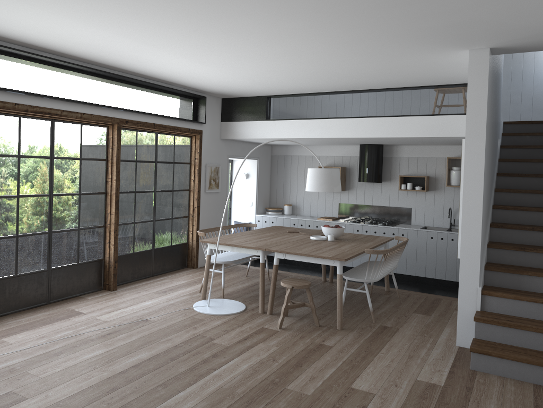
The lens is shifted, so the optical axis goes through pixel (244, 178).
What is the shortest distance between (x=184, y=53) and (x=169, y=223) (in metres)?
3.09

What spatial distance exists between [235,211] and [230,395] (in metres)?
6.18

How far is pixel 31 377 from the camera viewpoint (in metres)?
3.59

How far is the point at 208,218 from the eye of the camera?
789 cm

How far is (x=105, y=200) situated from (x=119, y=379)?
2942 millimetres

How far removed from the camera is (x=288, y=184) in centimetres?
952

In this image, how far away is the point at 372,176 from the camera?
324 inches

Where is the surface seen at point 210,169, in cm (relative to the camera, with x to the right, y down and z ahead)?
(-57, -15, 784)

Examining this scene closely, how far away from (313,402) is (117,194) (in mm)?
3779

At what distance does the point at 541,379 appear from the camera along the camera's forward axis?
12.2 feet

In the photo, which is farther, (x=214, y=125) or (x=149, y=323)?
(x=214, y=125)

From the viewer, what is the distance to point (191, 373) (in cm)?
375

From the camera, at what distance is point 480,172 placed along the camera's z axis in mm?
4426

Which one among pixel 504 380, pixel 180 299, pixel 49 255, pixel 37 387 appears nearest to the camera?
pixel 37 387

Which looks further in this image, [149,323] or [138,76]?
[138,76]

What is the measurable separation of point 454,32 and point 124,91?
13.6 ft

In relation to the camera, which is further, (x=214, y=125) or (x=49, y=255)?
(x=214, y=125)

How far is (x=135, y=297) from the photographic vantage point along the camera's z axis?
5864mm

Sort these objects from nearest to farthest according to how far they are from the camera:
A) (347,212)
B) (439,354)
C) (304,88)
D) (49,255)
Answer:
(439,354)
(49,255)
(304,88)
(347,212)

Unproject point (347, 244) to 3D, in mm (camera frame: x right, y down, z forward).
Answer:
(1278, 812, 5793)

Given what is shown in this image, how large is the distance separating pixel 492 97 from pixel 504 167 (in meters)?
1.43

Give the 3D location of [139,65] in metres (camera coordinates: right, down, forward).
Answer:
(-1.27, -1.36, 5.64)

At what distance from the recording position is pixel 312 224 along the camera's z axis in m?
8.64
